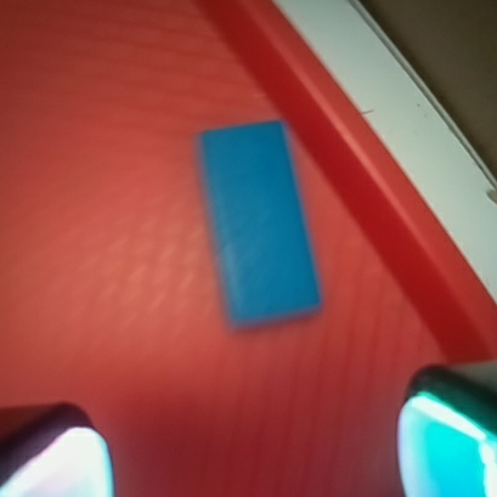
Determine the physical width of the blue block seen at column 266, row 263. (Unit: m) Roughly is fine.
I'd put it at 0.03m.

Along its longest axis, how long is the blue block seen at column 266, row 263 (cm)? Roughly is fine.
I'd say 6cm.

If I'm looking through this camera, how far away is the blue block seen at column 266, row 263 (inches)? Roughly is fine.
That's 5in.

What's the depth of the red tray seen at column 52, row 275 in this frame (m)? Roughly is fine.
Maybe 0.13m.

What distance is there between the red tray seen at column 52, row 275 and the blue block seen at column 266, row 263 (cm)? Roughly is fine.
About 7cm.

